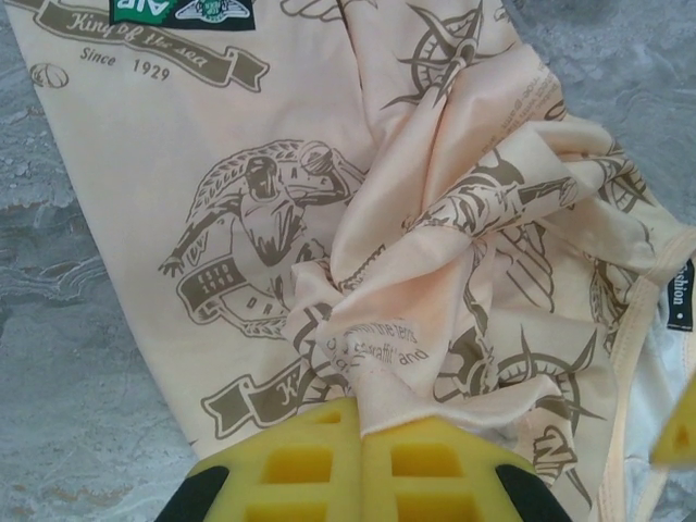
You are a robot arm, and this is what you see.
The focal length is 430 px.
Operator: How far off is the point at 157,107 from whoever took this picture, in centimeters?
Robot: Approximately 23 cm
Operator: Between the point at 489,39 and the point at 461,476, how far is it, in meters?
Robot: Approximately 0.28 m
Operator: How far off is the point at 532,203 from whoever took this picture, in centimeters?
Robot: Approximately 20 cm
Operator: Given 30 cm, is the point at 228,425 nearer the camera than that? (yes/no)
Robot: Yes
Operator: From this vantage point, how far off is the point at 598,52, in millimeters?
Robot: Approximately 294 mm
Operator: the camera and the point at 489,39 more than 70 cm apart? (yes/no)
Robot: No
